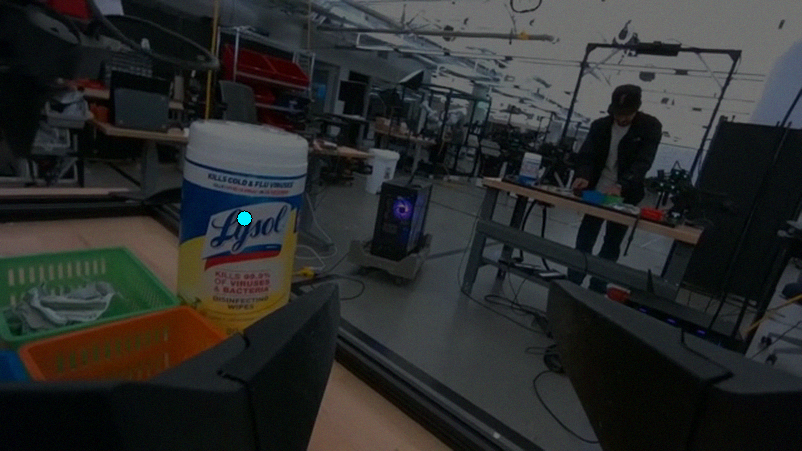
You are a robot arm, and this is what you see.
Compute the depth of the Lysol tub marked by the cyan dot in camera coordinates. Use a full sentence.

The Lysol tub marked by the cyan dot has a depth from the camera of 0.338 m.

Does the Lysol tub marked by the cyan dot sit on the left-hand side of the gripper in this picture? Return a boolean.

true

